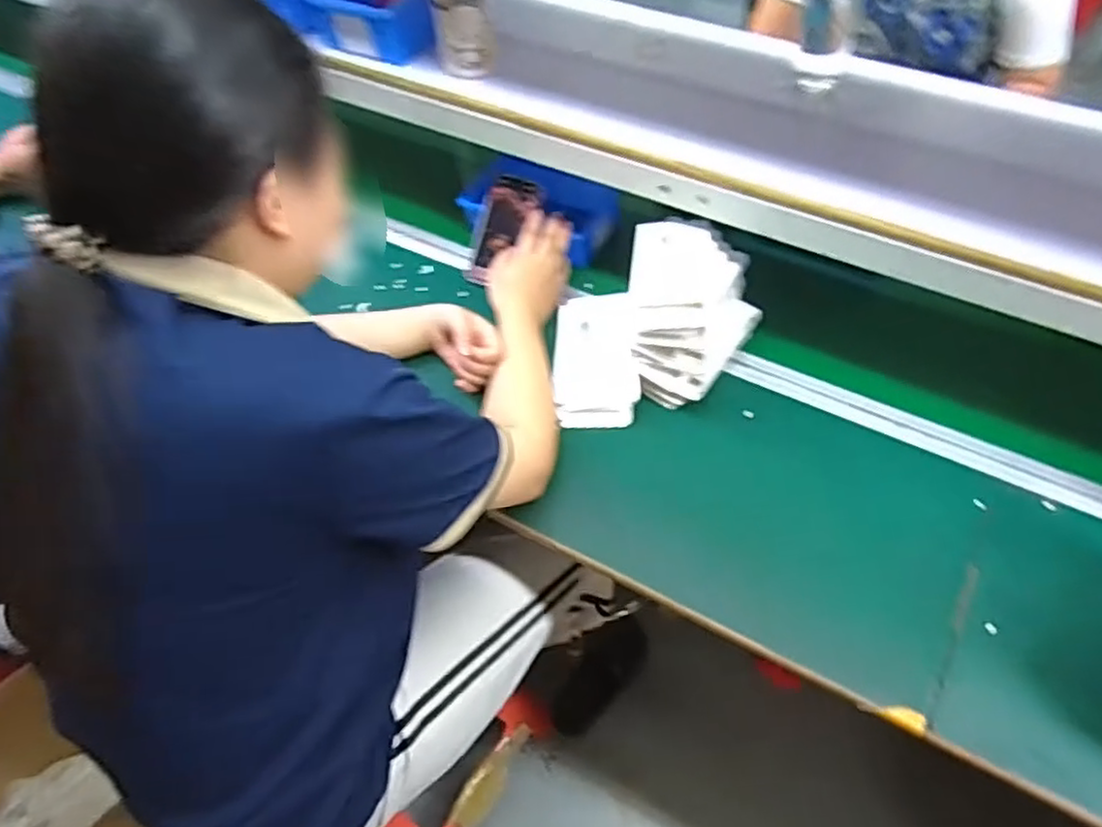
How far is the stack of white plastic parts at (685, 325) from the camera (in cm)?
79.4
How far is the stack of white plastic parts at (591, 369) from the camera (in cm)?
83.1
